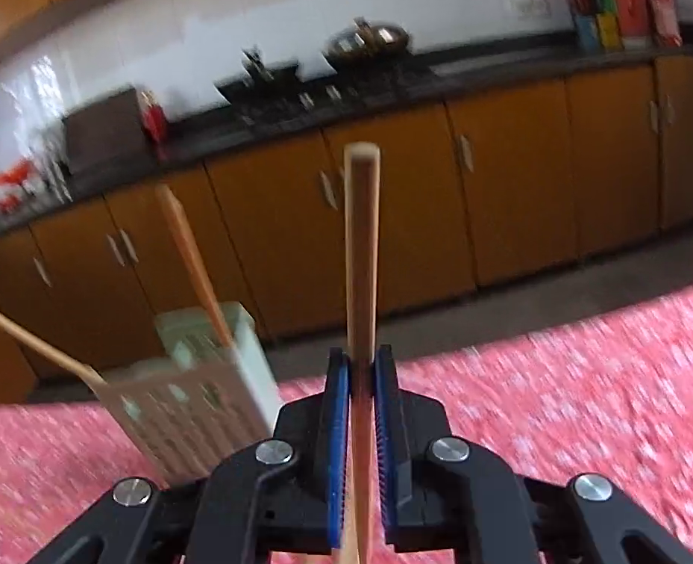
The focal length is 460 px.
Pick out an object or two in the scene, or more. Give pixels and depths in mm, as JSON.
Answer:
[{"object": "holder", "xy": [199, 396], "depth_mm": 299}, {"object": "cabinet fronts", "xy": [408, 224], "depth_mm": 1416}]

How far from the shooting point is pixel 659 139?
4.212 feet

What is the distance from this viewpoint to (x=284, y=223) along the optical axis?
140.2cm

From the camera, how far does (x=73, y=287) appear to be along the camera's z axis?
1.478 m

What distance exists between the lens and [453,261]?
1488 millimetres

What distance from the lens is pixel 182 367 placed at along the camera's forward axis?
28.7 cm

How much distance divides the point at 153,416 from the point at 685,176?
1812mm

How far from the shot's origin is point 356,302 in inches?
4.19

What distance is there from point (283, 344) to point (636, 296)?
1.241 metres

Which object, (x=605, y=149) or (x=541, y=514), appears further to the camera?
(x=605, y=149)

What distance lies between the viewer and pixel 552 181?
136.2cm

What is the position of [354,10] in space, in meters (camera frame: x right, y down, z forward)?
(0.025, -1.055, 1.577)

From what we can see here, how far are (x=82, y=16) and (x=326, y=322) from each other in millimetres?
1639

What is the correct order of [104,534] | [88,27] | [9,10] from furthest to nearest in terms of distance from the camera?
1. [88,27]
2. [9,10]
3. [104,534]

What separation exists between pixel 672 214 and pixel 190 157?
1719 mm

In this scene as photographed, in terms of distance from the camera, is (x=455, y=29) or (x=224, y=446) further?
(x=455, y=29)

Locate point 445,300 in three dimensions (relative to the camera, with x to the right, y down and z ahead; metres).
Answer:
(0.350, 0.068, 1.609)

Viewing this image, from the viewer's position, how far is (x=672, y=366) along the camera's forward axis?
0.336m
